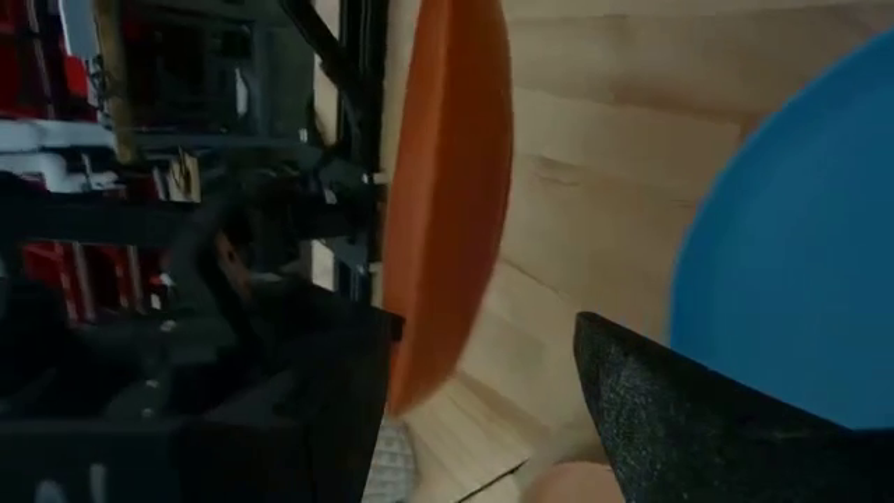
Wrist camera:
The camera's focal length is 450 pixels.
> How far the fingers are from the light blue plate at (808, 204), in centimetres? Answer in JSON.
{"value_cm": 11.4}
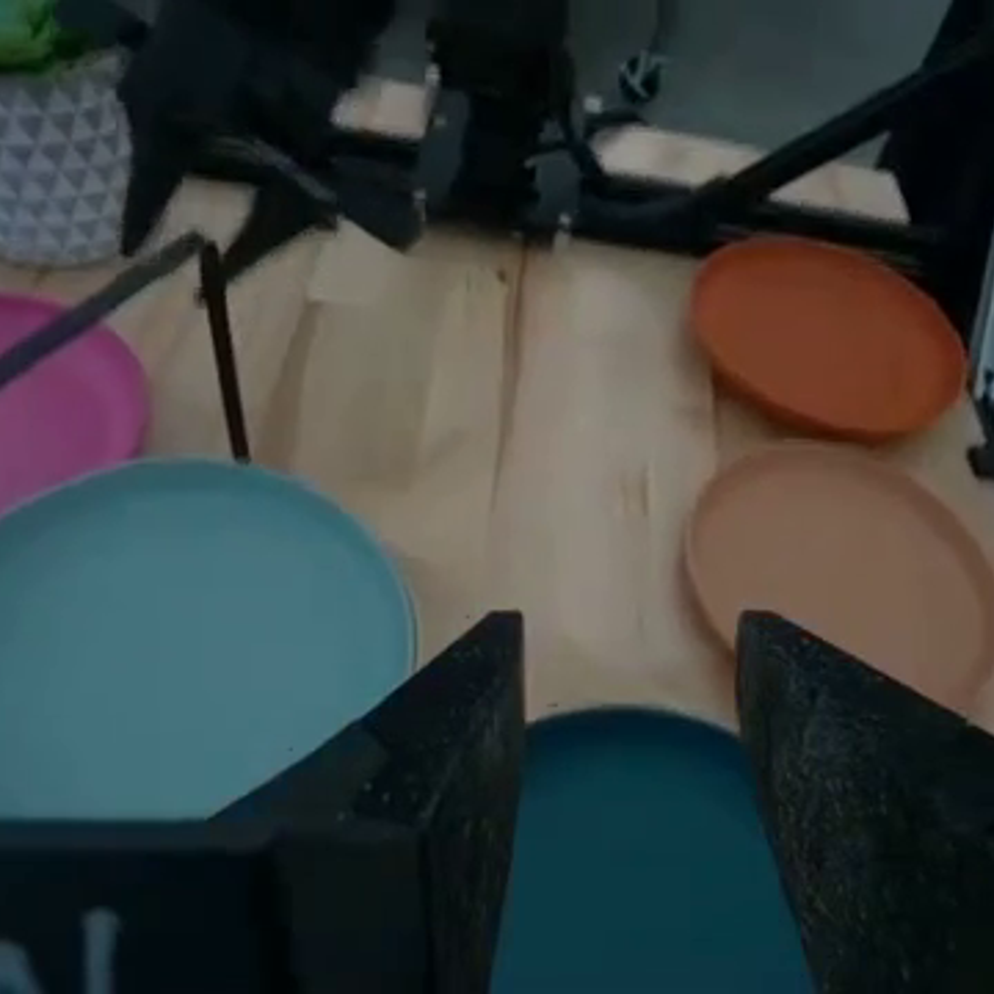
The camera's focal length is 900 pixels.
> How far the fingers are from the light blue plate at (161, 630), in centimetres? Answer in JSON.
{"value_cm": 32.5}
